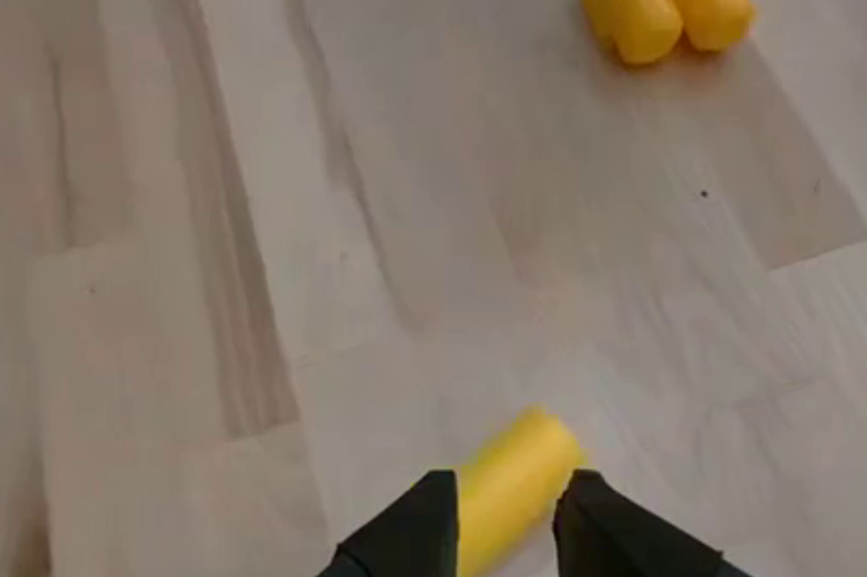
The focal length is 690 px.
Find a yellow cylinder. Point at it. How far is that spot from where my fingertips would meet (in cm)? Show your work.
Where the fingertips would meet: pixel (515, 492), depth ≈ 10.9 cm
Yellow cylinder: pixel (517, 476), depth ≈ 22.4 cm
Forward = object depth − fingertip depth = 22.4 − 10.9 = 11.5 cm
Right of the fingertips ≈ 1.2 cm
Down from the fingertips ≈ 1.5 cm
Straight-line distance = √(forward² + right² + down²) = √(11.5² + 1.2² + 1.5²) = 11.7 cm
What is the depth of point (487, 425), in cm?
24.7
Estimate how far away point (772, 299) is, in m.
0.26
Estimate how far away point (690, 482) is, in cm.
23.7
